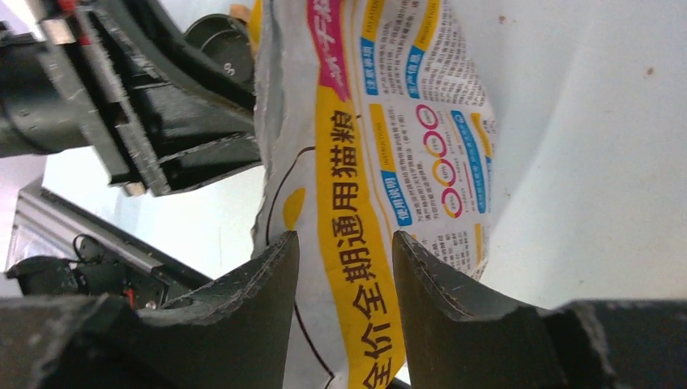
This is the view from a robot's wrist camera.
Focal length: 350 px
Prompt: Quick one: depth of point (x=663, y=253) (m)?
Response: 0.296 m

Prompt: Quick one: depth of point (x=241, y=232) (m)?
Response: 0.466 m

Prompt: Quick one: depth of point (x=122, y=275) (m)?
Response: 0.532 m

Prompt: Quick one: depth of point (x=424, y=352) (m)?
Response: 0.089 m

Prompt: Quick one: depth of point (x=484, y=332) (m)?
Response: 0.051 m

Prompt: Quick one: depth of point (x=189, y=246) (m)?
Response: 0.503 m

